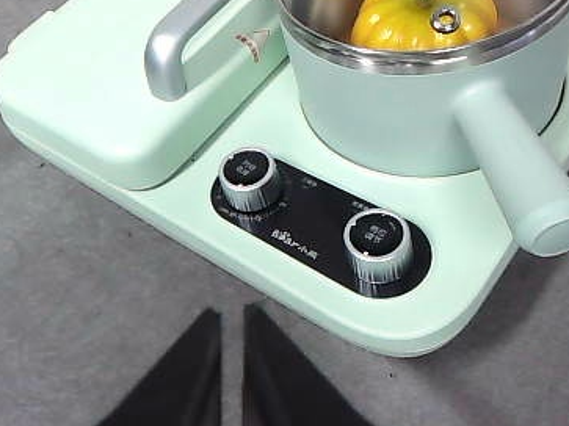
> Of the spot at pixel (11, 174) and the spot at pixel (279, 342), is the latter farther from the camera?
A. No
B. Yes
A
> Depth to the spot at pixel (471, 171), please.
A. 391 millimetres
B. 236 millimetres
A
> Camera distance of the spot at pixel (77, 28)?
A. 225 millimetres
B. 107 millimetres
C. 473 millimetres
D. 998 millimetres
C
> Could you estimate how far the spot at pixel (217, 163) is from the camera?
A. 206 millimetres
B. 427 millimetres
B
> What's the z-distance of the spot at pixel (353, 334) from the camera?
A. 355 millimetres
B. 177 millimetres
A
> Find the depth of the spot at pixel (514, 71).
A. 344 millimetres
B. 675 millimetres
A
